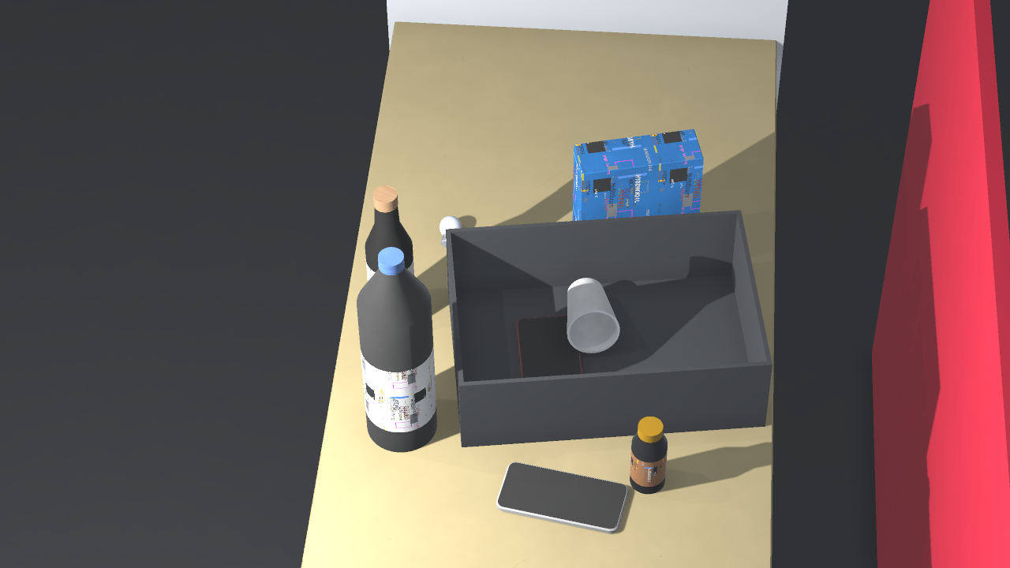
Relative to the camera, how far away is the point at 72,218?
4163 mm

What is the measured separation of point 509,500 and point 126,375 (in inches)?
49.20

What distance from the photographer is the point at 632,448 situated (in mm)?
2824

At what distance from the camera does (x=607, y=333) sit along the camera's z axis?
3011 millimetres

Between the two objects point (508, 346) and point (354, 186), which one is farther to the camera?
point (354, 186)

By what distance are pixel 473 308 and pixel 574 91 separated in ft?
1.43

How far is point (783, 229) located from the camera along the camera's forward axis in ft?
13.55

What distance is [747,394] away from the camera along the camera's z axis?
2.88m

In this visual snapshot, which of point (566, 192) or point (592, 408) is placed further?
point (566, 192)

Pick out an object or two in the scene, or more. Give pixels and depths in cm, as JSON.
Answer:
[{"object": "cup", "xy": [590, 317], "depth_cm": 304.6}]

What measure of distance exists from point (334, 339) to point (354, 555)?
118.8 cm

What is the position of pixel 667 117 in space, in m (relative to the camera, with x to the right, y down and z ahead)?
(0.228, -0.233, 3.305)

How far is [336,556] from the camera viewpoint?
9.216 ft

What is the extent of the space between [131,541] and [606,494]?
1108mm

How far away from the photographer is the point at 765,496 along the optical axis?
286.2 centimetres

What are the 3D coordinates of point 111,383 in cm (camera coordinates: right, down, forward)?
(-65.4, 16.6, 390.9)

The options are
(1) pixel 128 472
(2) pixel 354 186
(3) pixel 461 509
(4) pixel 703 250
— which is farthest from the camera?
(2) pixel 354 186

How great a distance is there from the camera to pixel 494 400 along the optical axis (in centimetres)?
285.4
